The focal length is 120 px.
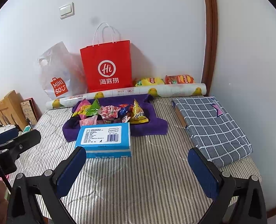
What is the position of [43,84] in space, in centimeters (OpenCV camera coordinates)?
(-52.1, -15.5, 50.0)

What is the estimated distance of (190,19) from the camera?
1.583ft

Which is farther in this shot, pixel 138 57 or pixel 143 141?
pixel 138 57

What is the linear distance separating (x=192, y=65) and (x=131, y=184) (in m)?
0.713

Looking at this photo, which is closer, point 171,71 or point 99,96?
point 99,96

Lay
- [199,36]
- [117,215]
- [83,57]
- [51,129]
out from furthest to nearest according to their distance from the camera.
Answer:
[199,36] > [83,57] > [51,129] > [117,215]

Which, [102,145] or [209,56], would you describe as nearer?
[102,145]

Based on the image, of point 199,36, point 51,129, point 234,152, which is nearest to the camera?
point 234,152

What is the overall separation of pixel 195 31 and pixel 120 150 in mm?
722

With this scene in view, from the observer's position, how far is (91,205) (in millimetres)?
207

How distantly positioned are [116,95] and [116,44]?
0.232 metres

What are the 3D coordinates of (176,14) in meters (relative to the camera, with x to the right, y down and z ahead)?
(0.208, -0.526, 0.467)

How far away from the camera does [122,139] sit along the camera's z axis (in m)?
0.307

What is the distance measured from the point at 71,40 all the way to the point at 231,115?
3.188 ft

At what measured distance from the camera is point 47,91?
0.526 m

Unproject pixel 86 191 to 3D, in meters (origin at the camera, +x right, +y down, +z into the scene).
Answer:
(-0.131, 0.202, 0.238)

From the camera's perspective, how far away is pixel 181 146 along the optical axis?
349 mm

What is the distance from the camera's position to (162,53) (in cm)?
61.2

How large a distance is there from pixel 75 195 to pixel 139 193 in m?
0.168

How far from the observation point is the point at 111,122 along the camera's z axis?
15.91 inches

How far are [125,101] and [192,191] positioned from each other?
443 mm

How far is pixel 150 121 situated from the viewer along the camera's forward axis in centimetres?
41.0

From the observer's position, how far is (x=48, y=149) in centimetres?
34.2
